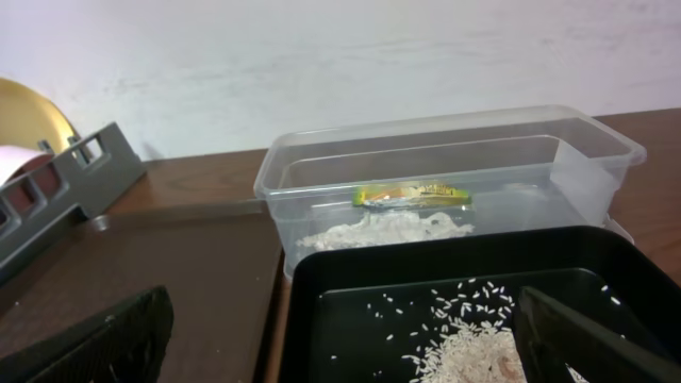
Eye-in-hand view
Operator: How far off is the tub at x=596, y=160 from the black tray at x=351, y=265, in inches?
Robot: Approx. 8.3 inches.
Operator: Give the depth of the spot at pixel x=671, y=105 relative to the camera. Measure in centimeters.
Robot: Approx. 57.1 centimeters.
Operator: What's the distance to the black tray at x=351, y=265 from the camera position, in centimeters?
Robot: Approx. 30.9 centimeters.
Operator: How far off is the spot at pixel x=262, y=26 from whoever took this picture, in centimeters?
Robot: Approx. 53.1 centimeters.
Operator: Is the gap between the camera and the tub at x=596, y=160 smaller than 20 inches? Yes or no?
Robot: Yes.
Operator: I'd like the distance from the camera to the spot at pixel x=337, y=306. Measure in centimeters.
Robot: Approx. 30.4 centimeters.
